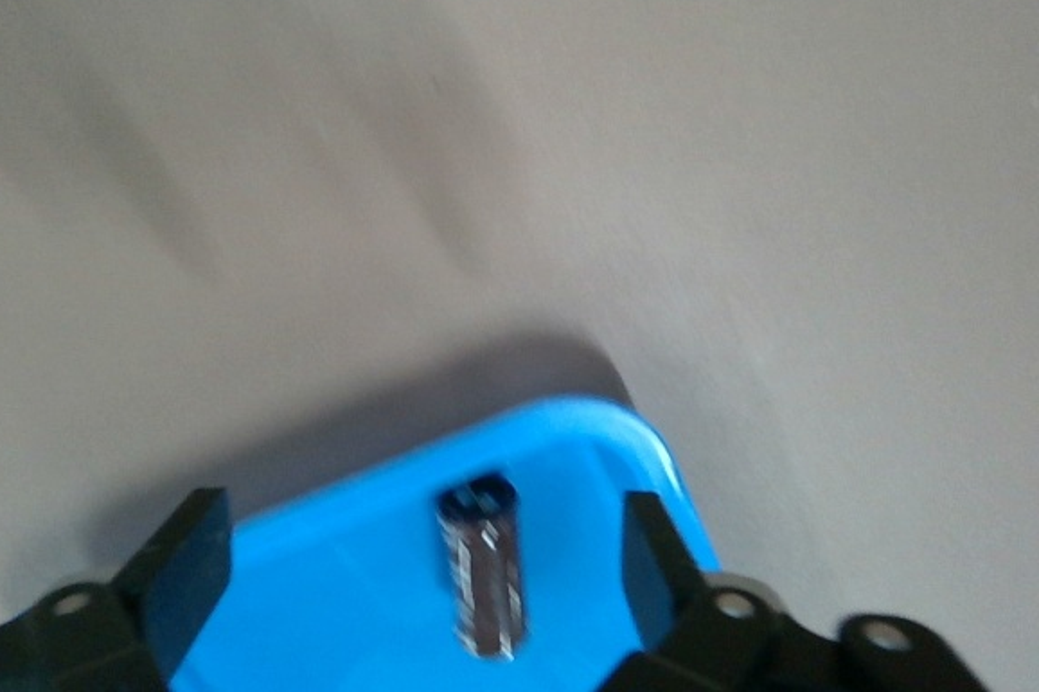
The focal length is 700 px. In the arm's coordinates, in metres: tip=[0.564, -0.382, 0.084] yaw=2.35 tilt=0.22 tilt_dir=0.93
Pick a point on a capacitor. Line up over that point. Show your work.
Capacitor: pixel (482, 561)
Where the gripper would land: (431, 362)
Gap right in the picture ≈ 0.016 m
Gap up in the picture ≈ -0.064 m
Picture right, in the arm's axes = (cos(yaw), sin(yaw)) = (cos(2.35), sin(2.35)) = (-0.703, 0.711)
Picture up, in the arm's axes = (-sin(yaw), cos(yaw)) = (-0.711, -0.703)
Move = gap right * picture right + gap up * picture up = 0.016 * (-0.703, 0.711) + (-0.064) * (-0.711, -0.703) = (0.034, 0.056) m
Goal = tip + move = (0.564, -0.382) + (0.034, 0.056) = (0.598, -0.326) m
Distance to move = sqrt(0.034^2 + 0.056^2) = 0.066 m
Lined up already (within 0.02 m)? 0.066 >= 0.02, so no
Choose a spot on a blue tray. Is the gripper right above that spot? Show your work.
Blue tray: pixel (572, 448)
Where the gripper would land: (431, 362)
Gap right in the picture ≈ 0.053 m
Gap up in the picture ≈ -0.036 m
Picture right, in the arm's axes = (cos(yaw), sin(yaw)) = (cos(2.35), sin(2.35)) = (-0.703, 0.711)
Picture up, in the arm's axes = (-sin(yaw), cos(yaw)) = (-0.711, -0.703)
Move = gap right * picture right + gap up * picture up = 0.053 * (-0.703, 0.711) + (-0.036) * (-0.711, -0.703) = (-0.012, 0.063) m
Goal = tip + move = (0.564, -0.382) + (-0.012, 0.063) = (0.552, -0.319) m
Distance to move = sqrt((-0.012)^2 + 0.063^2) = 0.064 m
Lined up (within 0.02 m)? 0.064 >= 0.02, so no
